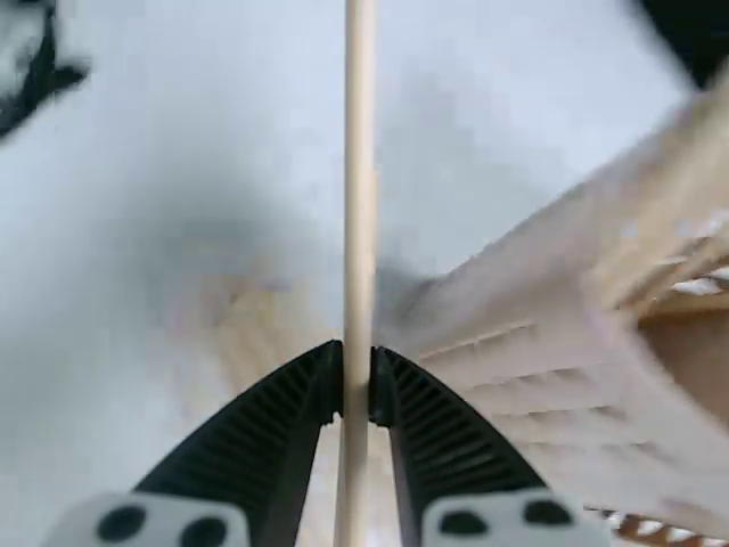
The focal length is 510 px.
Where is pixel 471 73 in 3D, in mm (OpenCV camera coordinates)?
(61, -128, 330)

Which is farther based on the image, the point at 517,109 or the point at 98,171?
the point at 517,109

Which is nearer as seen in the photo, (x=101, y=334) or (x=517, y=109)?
(x=101, y=334)

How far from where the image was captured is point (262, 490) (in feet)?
0.272

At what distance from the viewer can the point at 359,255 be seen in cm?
12.3

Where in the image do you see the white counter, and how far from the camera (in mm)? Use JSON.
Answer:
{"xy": [172, 149], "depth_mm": 256}

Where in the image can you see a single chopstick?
(361,171)

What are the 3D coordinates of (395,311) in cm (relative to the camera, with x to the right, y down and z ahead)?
(1.0, 2.0, 26.8)

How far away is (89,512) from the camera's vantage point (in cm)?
7.3

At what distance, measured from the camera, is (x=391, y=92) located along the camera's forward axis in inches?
12.07

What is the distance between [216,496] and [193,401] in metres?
0.158

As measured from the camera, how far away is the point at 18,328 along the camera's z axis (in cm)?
21.4

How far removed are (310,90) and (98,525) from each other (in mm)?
259

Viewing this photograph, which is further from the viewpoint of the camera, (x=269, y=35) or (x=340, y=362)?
(x=269, y=35)

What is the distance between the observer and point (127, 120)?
25.3 centimetres

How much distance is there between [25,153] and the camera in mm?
234

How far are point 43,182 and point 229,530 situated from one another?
0.725ft

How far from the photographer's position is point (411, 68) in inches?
12.45

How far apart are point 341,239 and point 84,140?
130mm

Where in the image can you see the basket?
(592, 343)
